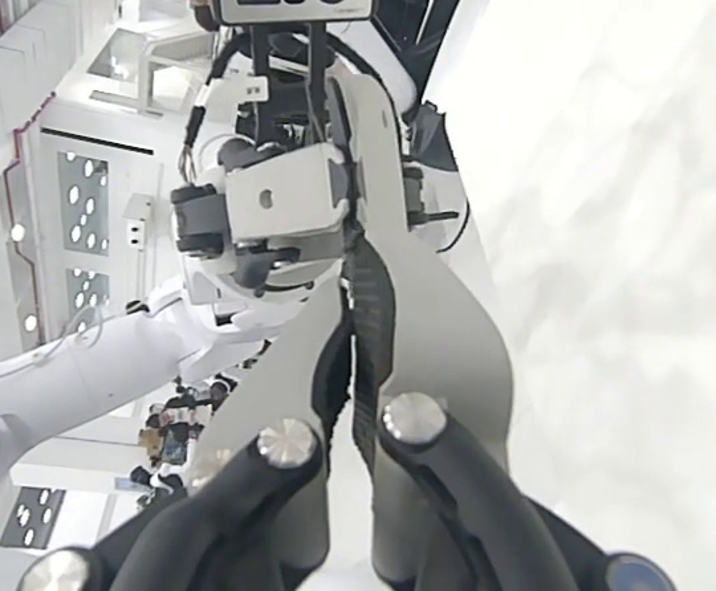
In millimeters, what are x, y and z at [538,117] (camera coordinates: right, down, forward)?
(127, -123, 404)

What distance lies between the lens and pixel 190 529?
0.073 meters

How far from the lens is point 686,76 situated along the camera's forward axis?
0.884ft

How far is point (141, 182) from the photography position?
5.491 metres

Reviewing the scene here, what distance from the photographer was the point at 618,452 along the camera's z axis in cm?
27.2

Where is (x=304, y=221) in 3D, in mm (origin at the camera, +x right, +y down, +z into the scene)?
(-11, -19, 148)

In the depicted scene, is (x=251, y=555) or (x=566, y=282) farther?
(x=566, y=282)

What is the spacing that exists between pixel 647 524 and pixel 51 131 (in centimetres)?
602.9

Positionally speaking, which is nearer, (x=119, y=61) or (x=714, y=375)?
(x=714, y=375)

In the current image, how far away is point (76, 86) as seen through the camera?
17.882 ft

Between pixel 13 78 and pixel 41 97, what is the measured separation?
376 millimetres

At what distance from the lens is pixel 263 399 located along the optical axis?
0.098m

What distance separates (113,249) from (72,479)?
2113mm

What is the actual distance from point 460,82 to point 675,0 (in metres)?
0.295

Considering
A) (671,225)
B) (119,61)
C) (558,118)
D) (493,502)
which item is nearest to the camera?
(493,502)

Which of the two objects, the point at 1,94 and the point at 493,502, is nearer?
the point at 493,502

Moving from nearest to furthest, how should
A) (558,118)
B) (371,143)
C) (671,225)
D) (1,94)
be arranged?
(371,143)
(671,225)
(558,118)
(1,94)

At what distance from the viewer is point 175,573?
0.068 m

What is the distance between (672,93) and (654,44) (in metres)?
0.036

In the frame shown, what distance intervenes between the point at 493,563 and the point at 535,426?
0.958ft

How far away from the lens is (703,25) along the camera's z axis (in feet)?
0.863

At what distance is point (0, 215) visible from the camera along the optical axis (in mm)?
5282

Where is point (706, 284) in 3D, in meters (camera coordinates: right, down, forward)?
(0.143, -0.005, 0.239)
